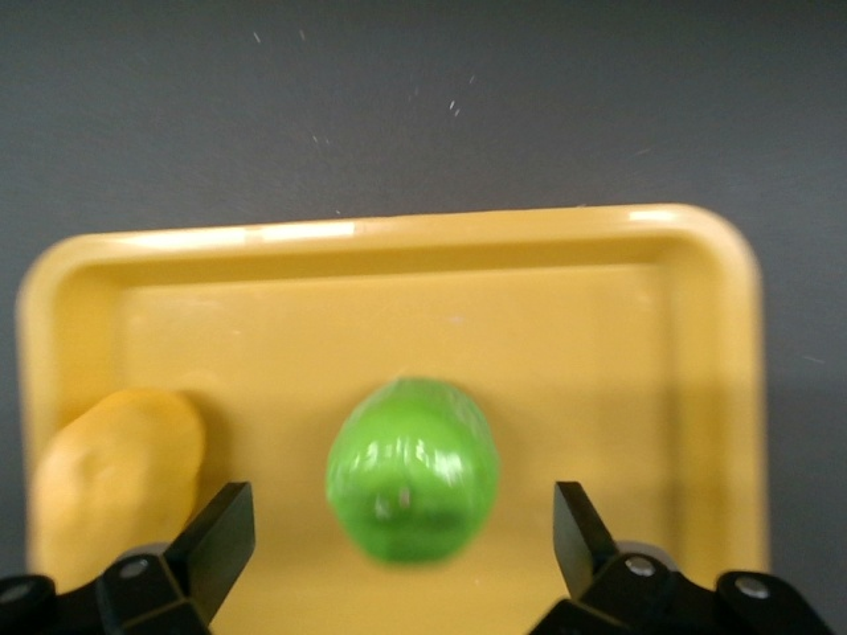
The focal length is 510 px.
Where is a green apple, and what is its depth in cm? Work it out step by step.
Pixel: (413, 470)
Endpoints: (353, 411), (476, 534)
Size in pixels = √((476 − 353)² + (534 − 411)²) = 174 px
Actual size ≈ 7.0 cm
Depth = focal length × actual size / size in pixels = 510 × 7.0 / 174 = 20.5 cm
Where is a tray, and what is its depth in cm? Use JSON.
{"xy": [397, 278], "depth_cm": 25.8}
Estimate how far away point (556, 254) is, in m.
0.240
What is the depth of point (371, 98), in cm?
25.8
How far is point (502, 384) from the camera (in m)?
0.257
